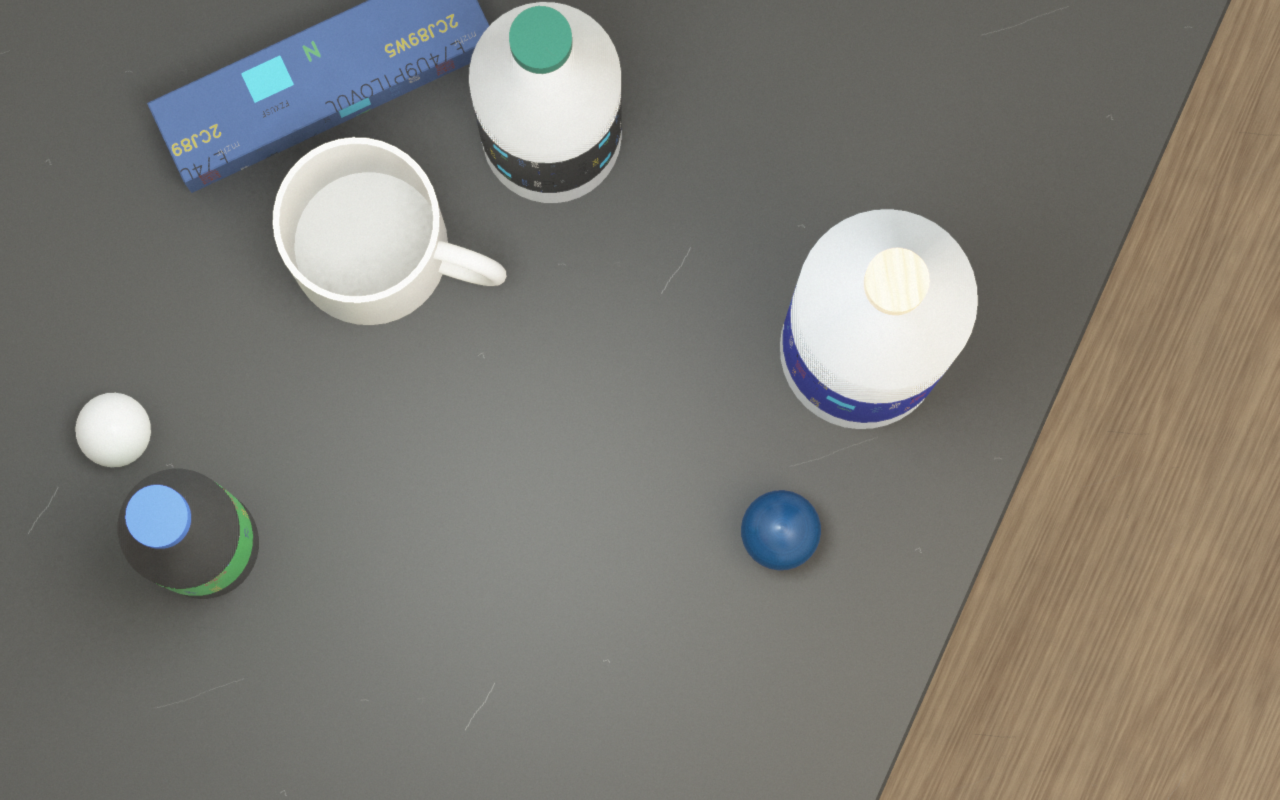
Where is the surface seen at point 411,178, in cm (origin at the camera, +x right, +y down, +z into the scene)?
(-12.1, -11.8, 229.0)

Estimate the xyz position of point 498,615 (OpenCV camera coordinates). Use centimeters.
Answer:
(-7.6, 11.6, 231.2)

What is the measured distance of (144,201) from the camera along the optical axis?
2332mm

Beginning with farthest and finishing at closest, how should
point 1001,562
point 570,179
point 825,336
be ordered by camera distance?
point 1001,562 > point 570,179 > point 825,336

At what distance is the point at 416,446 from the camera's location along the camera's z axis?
7.613ft

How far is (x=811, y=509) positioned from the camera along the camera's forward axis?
2.287 m

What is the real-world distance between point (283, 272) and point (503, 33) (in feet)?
0.864

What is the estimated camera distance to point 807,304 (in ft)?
6.842

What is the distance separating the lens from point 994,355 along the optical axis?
2.326 m

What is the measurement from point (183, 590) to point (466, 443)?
19.2cm

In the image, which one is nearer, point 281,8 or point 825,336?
point 825,336

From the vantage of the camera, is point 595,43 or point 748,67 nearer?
point 595,43

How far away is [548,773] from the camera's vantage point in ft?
7.562

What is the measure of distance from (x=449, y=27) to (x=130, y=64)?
0.180m

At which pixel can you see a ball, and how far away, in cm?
(113,430), 228.1 cm

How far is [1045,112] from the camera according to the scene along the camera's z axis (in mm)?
2338

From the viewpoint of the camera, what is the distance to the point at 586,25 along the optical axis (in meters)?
2.138

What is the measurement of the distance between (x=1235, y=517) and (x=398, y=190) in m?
1.085
